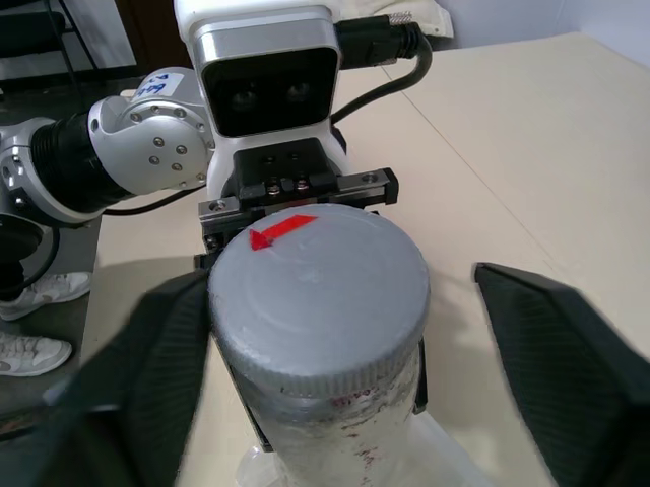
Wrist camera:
[request] Could you estimate how far point x=569, y=334 is from the camera (millimetres)? Number only.
[reply] 68
[request] Range to the lid near x=316, y=295 (millimetres)? Number only.
[reply] 82
[request] Camera-to-point x=302, y=128 range (millimetres)? Number only.
[reply] 153
